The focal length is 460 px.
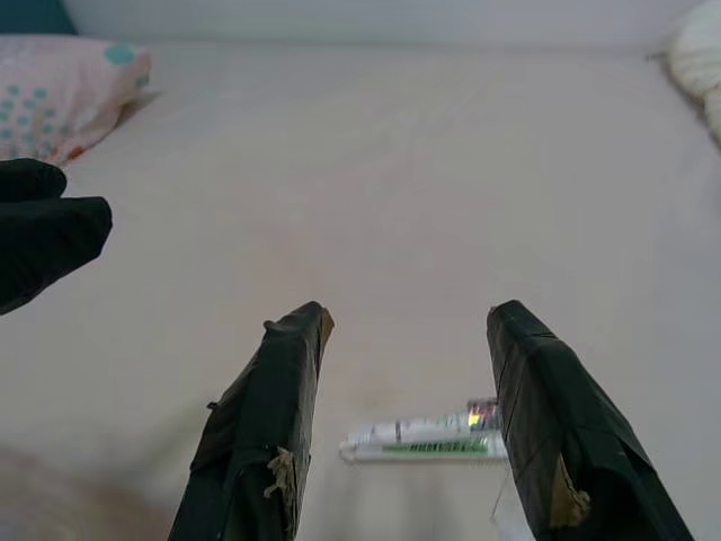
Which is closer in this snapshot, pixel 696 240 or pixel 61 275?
pixel 61 275

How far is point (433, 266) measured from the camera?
451 mm

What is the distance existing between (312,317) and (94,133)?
75.7 centimetres

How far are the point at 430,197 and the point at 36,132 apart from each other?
1.777 ft

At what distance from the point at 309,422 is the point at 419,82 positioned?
31.09 inches

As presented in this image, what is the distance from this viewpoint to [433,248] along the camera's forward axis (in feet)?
1.541

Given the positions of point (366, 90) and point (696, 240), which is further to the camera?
point (366, 90)

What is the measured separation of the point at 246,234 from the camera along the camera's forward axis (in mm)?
514

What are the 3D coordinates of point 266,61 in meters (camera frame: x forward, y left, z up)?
(0.883, 0.180, 0.394)

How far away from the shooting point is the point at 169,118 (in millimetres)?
760

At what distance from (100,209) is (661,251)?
0.467m

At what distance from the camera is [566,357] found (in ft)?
0.252

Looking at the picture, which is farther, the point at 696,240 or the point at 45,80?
the point at 45,80

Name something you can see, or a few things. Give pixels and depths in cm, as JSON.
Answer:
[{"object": "tube", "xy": [428, 440], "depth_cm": 31.1}]

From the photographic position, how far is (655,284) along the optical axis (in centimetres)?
40.4

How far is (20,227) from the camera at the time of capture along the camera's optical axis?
12.1 centimetres

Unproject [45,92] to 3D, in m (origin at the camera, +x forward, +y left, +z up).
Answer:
(0.632, 0.433, 0.238)

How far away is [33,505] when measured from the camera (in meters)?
0.340
